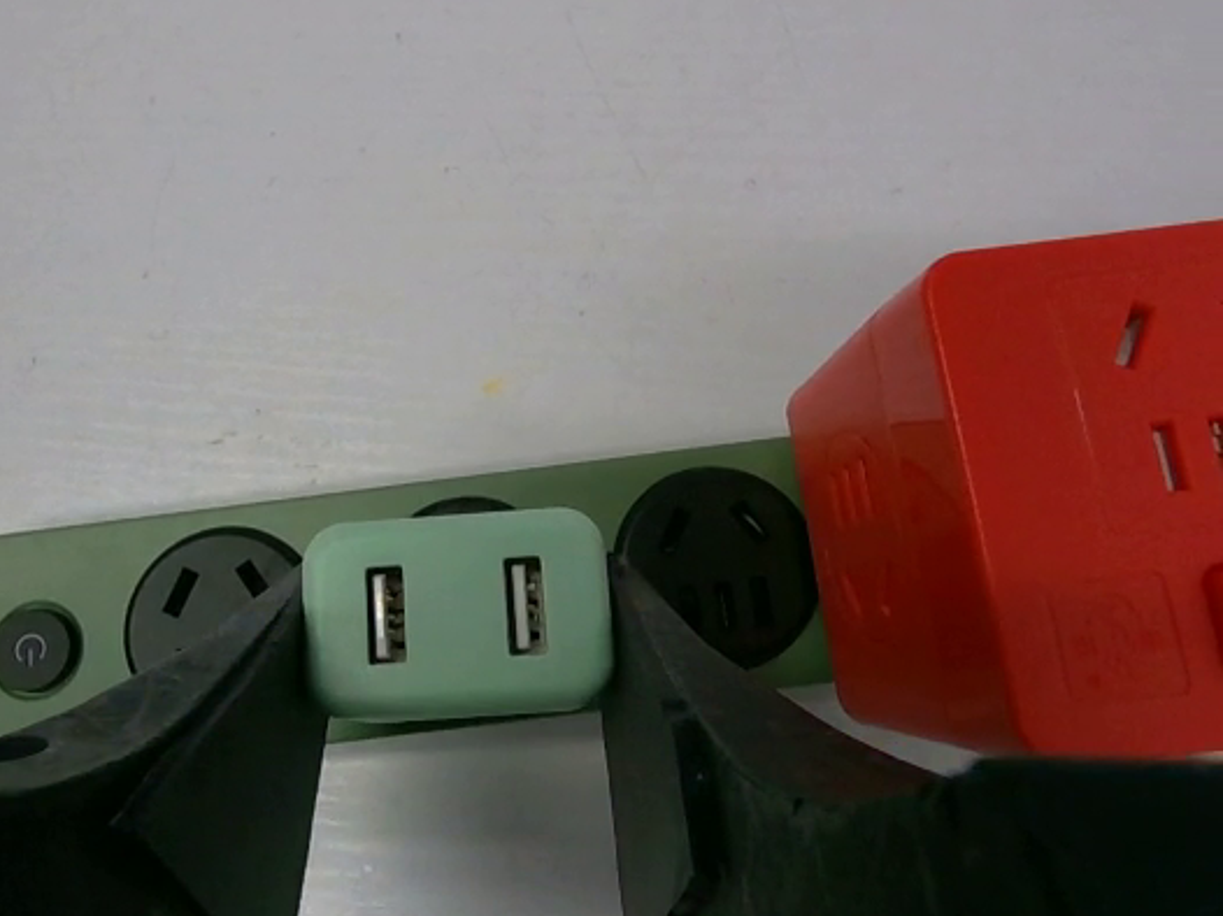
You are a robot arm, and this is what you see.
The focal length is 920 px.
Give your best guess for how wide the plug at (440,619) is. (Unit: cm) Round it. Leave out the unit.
3
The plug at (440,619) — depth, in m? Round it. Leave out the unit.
0.12
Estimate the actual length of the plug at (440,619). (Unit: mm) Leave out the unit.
40
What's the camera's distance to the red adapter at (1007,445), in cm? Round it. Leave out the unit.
10
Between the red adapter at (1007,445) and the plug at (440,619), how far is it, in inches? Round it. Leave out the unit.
3
